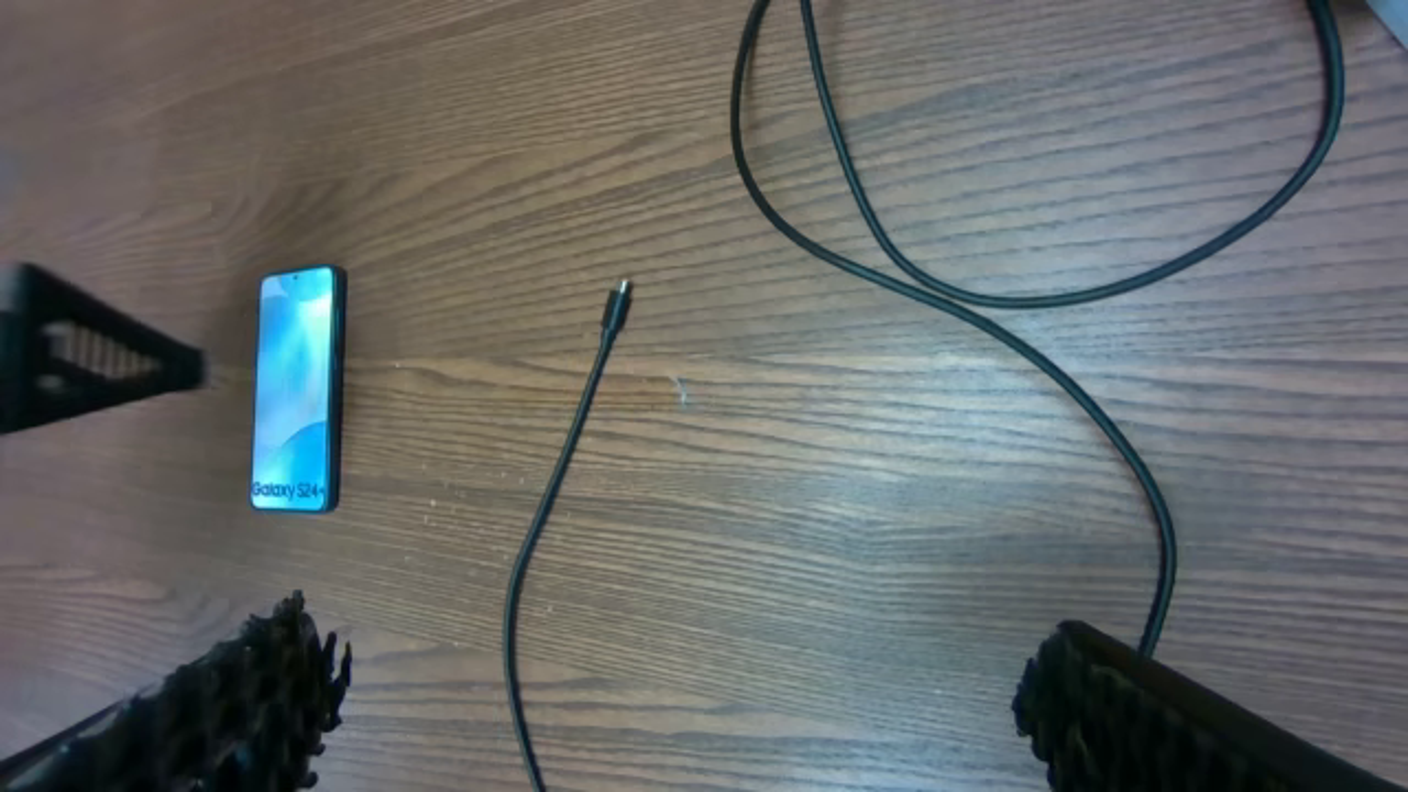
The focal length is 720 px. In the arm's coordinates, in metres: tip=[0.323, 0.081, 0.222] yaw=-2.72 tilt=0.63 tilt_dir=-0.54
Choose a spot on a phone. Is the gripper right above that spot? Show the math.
Phone: pixel (295, 469)
Spot straight below the gripper: (907, 514)
Offset right in the picture ≈ -0.374 m
Offset up in the picture ≈ 0.011 m
Picture right, in the arm's axes = (cos(yaw), sin(yaw)) = (cos(-2.72), sin(-2.72)) = (-0.912, -0.409)
Picture up, in the arm's axes = (-sin(yaw), cos(yaw)) = (0.409, -0.912)
Move = offset right × picture right + offset up × picture up = -0.374 × (-0.912, -0.409) + 0.011 × (0.409, -0.912) = (0.346, 0.143) m
New position = tip + move = (0.323, 0.081) + (0.346, 0.143) = (0.669, 0.224) m
Distance to move = √(0.346² + 0.143²) = 0.374 m
Lined up (within 0.02 m)? 0.374 ≥ 0.02, so no
